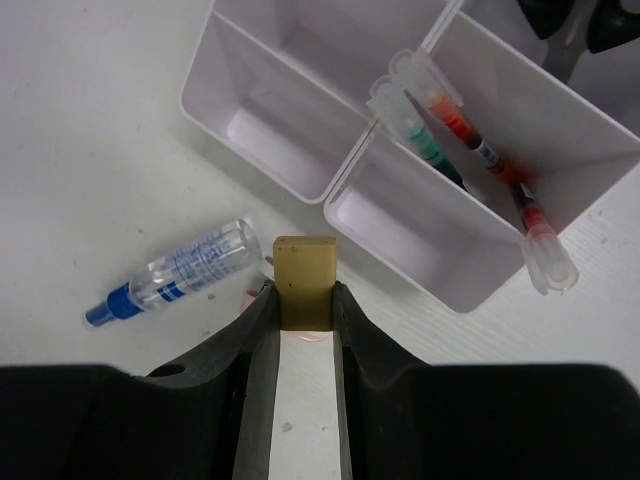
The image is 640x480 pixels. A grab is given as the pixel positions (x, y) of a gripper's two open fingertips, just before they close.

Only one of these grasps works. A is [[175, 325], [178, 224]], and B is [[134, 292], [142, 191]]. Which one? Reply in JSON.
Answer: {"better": "A", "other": "finger_hits_object"}

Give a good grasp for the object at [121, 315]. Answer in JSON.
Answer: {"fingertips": [[158, 244], [192, 312]]}

